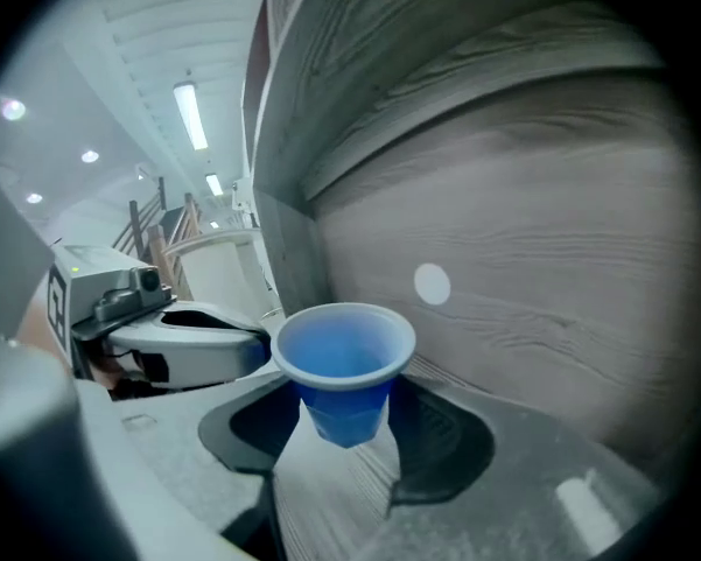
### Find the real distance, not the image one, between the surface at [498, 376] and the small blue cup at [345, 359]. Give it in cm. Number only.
16.4

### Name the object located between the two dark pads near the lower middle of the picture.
It is a blue cup with a pale rim.

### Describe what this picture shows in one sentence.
A fisheye view from a gripper shows its dark-padded fingers around a blue cup with a pale rim, beside a wood-grain surface, with another robotic device and a bright room with ceiling lights in the background.

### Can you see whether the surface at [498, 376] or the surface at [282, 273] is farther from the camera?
surface at [282, 273]

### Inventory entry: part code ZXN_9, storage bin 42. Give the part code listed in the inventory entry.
The part code is ZXN_9.

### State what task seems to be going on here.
A robot gripper seems to be grasping or placing a cup.

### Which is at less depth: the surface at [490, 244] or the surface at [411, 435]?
surface at [411, 435]

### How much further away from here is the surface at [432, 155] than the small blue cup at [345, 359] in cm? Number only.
3.2

